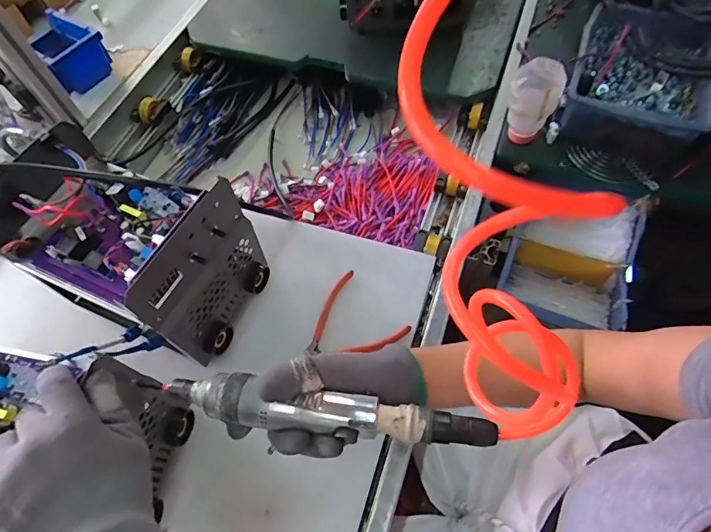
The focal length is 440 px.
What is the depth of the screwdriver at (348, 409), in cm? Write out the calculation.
Edges: (162, 384), (491, 444)
True size parallel to the image plane ≈ 26.4 cm
Apparent size = sqrt((491 - 162)^2 + (444 - 384)^2) = 334 px
Distance = focal length * true size / apparent size = 440 * 26.4 / 334 = 34.8 cm
